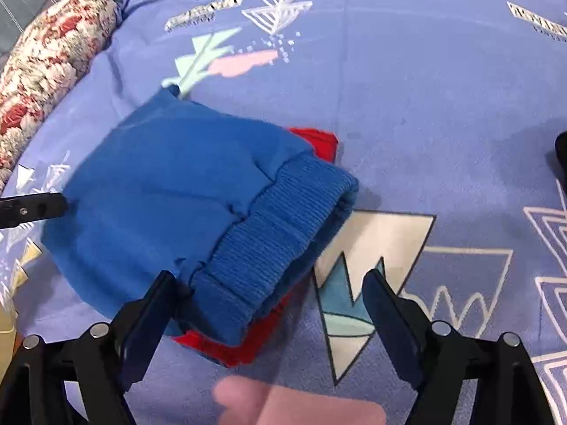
From the camera, how far is the ribbed cuff at column 267, row 251?
=> 11.5 centimetres
Estimate the ribbed cuff at column 267, row 251's real width, not how big it looks in the image.
=> 3.9 centimetres
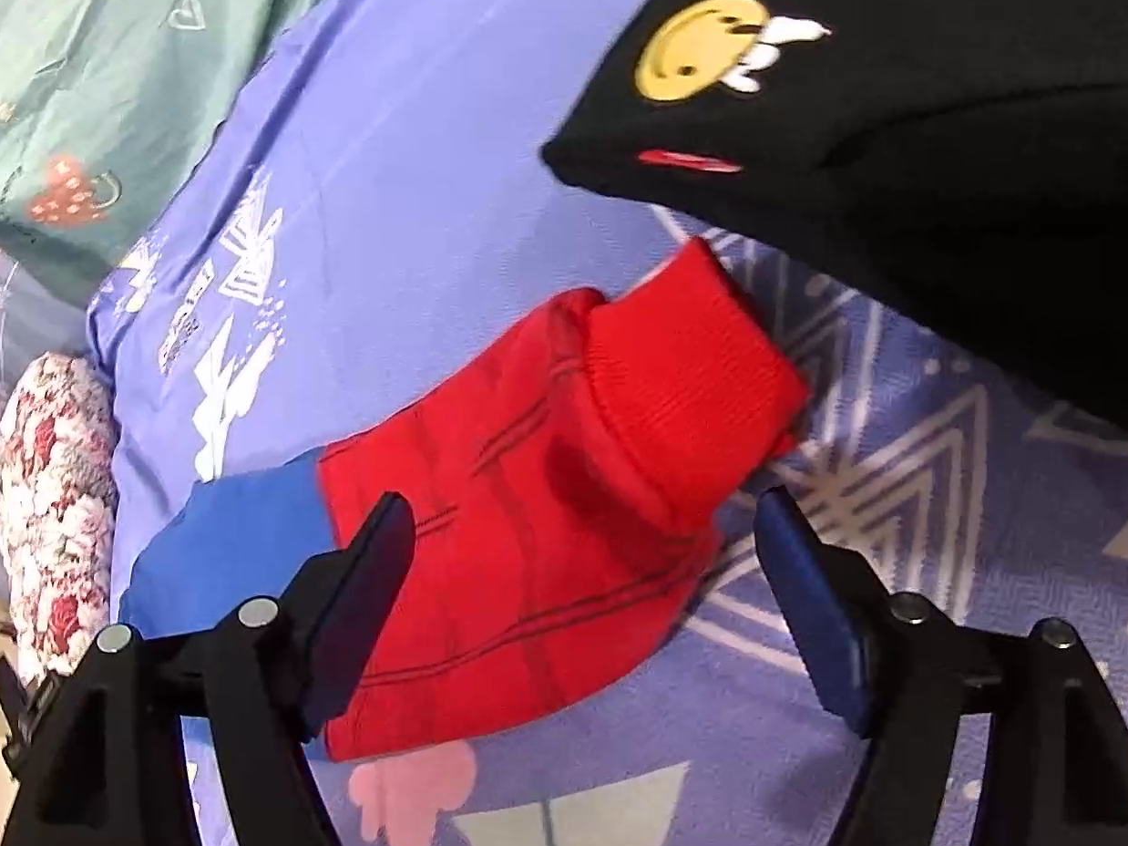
From the camera, how far is the ribbed cuff at column 694, row 388?
=> 13.6 centimetres
